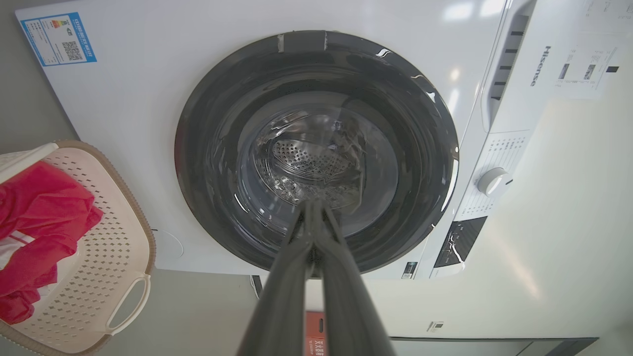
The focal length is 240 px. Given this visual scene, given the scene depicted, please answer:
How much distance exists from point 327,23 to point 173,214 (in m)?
0.486

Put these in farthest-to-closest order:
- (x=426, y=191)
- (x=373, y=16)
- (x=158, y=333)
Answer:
(x=158, y=333)
(x=426, y=191)
(x=373, y=16)

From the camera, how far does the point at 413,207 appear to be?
43.4 cm

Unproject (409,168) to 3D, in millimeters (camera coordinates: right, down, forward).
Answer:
(160, -4, 404)

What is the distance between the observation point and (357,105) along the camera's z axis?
36.5 cm

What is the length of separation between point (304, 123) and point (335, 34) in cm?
15.8

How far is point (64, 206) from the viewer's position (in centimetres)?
34.7

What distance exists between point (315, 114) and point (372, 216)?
0.233 meters

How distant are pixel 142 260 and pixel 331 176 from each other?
403mm

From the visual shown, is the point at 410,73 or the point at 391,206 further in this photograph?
the point at 391,206

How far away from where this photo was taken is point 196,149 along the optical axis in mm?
401

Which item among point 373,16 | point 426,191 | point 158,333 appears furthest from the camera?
point 158,333

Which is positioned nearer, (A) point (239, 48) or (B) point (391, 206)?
(A) point (239, 48)

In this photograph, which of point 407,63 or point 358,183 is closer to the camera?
point 407,63

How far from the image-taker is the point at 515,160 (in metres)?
0.400

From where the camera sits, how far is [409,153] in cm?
38.7

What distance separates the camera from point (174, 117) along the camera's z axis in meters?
0.399

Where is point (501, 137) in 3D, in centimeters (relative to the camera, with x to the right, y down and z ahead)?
(30.0, -5.3, 37.8)

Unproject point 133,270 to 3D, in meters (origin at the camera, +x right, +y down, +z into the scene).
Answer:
(-0.345, 0.192, 0.449)

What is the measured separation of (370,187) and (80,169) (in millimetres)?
488

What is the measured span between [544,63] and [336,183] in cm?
36.9

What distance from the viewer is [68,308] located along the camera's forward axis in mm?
379

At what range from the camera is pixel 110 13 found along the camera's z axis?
32.4cm
